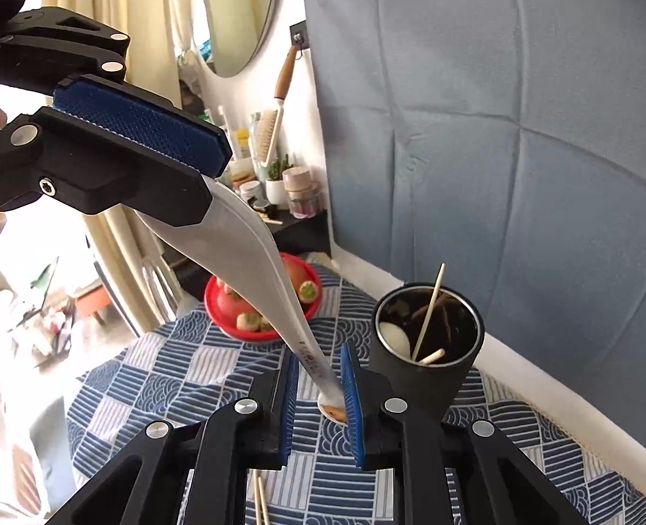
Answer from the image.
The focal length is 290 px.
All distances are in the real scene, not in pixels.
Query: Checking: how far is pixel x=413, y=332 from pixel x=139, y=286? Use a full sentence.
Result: The estimated distance from pixel x=139, y=286 to pixel x=413, y=332 is 1.072m.
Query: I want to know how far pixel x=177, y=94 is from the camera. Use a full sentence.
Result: Pixel x=177, y=94 has a depth from the camera of 0.833m.
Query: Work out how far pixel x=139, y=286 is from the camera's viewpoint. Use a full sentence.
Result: From where the picture was taken, pixel x=139, y=286 is about 0.985m away.
